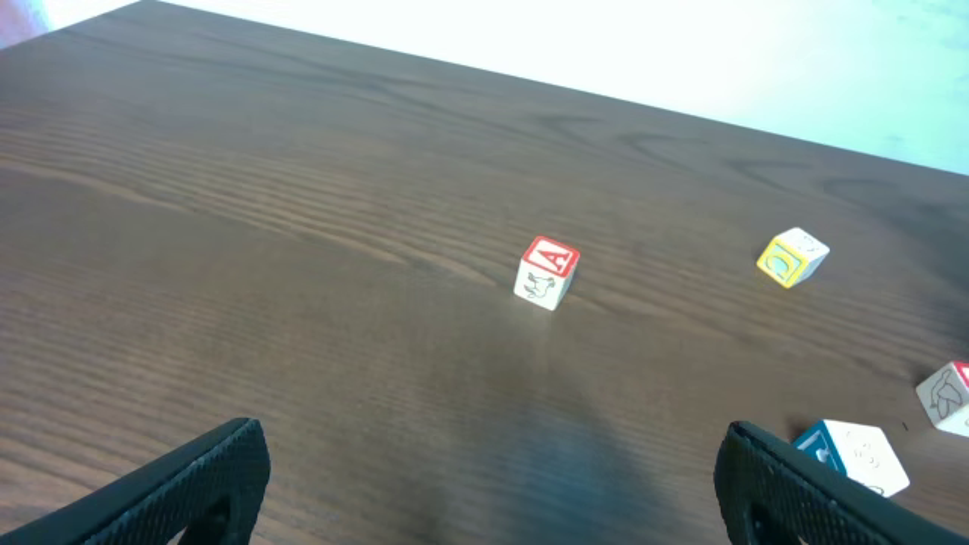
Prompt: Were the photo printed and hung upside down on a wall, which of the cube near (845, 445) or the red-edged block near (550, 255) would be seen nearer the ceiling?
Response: the cube

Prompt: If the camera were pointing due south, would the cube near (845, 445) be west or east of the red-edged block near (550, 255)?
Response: west

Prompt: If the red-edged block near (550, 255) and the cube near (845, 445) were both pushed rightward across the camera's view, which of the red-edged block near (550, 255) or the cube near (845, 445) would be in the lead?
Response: the cube

